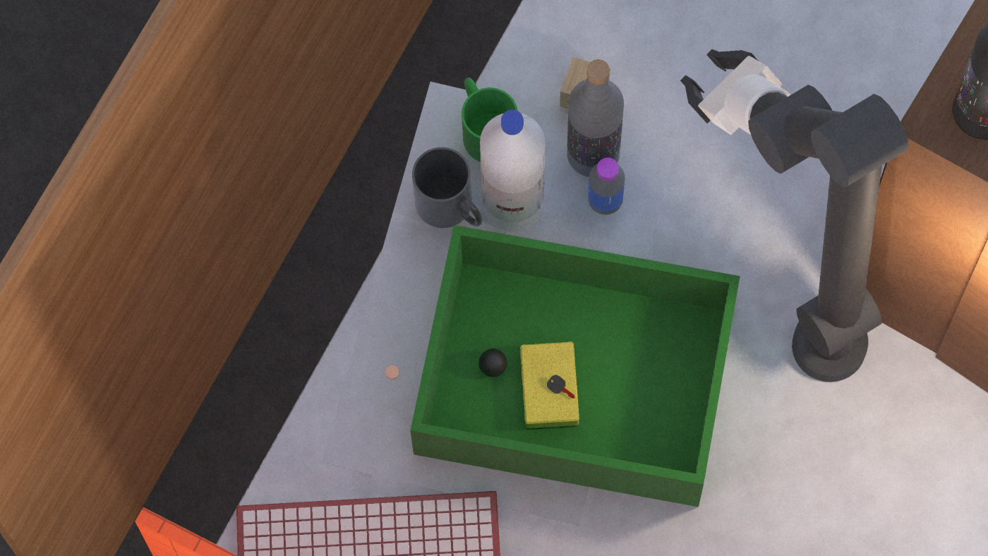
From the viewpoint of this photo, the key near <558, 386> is 3.95 m away.
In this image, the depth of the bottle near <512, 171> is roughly 3.85 m.
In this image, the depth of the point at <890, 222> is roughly 3.69 m.
